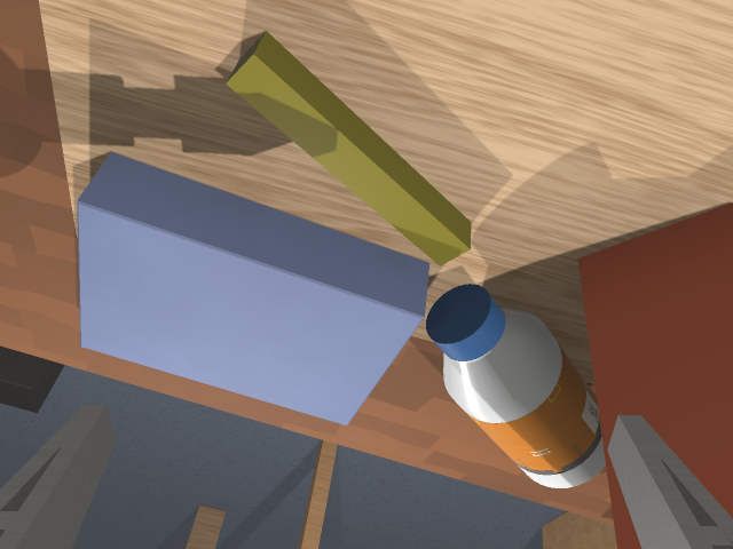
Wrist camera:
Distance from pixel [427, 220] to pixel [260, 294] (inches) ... 2.9
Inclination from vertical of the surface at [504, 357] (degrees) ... 40
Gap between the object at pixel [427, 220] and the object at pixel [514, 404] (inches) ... 0.7
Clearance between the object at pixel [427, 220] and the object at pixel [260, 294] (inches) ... 0.6
